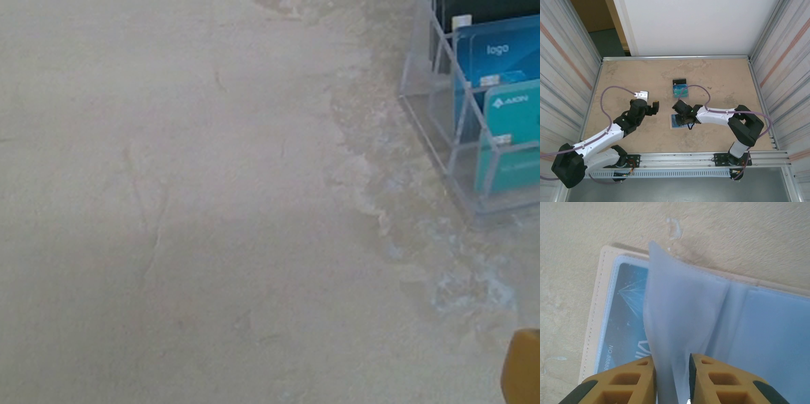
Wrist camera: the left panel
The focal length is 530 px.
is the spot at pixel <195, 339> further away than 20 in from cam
no

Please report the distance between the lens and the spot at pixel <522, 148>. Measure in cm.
25.7 cm

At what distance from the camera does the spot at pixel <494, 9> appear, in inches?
11.3 in

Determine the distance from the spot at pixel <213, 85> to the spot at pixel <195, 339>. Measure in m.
0.155 m

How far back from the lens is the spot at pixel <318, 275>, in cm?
26.2 cm

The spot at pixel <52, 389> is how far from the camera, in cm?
22.5 cm

